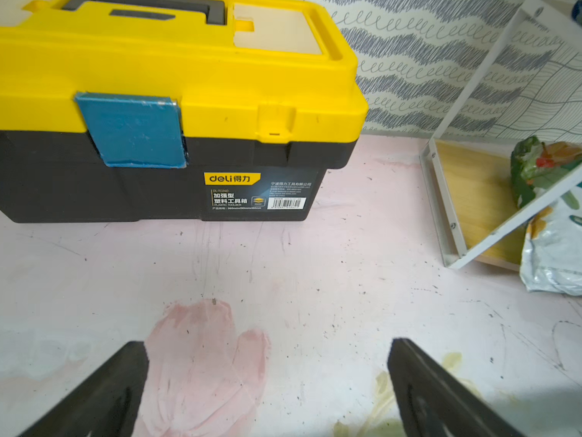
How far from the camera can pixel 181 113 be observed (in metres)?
0.173

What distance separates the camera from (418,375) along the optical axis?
0.085 meters

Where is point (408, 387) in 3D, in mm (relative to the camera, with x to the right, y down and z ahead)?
(38, 52, 91)

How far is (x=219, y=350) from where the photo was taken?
0.229m

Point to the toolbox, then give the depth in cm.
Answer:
(144,64), 15.8 cm

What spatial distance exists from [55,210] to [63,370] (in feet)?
0.471

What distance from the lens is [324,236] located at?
321 millimetres

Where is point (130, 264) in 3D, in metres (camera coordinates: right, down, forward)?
(-0.167, 0.045, 0.255)

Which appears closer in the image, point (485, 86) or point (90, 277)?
point (90, 277)

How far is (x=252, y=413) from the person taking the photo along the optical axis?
0.684 ft

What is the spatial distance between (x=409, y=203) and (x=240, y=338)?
0.932 ft

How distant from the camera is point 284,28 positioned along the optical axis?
8.55 inches

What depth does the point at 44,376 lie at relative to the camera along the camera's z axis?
0.192 meters

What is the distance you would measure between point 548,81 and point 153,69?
63.3cm

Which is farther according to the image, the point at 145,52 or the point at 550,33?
the point at 550,33

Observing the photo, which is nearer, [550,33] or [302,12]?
[302,12]

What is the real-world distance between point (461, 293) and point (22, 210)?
1.552ft

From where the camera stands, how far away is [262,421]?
20.7 cm
